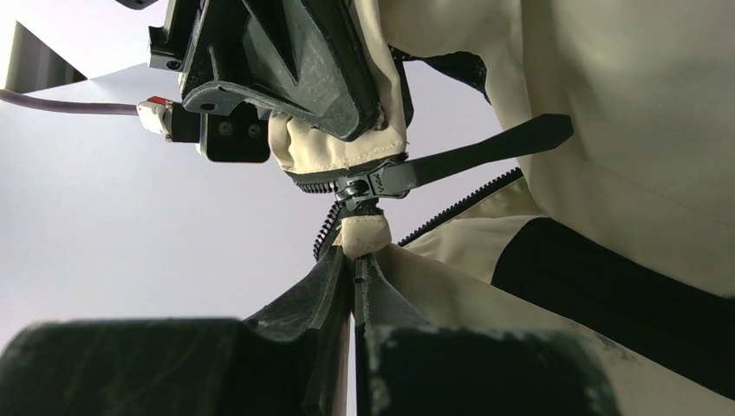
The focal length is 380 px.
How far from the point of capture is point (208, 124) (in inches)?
8.65

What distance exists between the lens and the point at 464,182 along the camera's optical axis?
66.5 cm

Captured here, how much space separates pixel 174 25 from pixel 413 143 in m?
0.567

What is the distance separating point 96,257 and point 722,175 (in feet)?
2.885

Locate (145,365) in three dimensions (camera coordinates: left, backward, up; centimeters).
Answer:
(1.9, -3.2, -1.3)

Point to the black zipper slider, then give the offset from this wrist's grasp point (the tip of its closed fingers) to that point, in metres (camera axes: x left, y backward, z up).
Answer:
(370,185), offset (-0.007, 0.035, 0.025)

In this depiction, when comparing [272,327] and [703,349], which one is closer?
[272,327]

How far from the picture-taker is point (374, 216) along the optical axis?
126 millimetres

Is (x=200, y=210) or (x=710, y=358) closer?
(x=710, y=358)

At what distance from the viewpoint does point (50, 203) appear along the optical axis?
2.542 feet

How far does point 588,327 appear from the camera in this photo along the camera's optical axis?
0.169 meters

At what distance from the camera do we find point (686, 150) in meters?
0.139

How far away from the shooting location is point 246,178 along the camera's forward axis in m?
0.716

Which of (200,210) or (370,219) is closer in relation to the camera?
(370,219)

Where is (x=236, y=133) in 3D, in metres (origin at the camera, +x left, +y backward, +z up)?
(0.080, -0.231, 0.049)

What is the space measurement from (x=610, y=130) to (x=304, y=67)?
0.121m

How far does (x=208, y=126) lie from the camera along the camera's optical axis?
0.220m

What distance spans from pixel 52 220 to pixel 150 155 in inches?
9.50
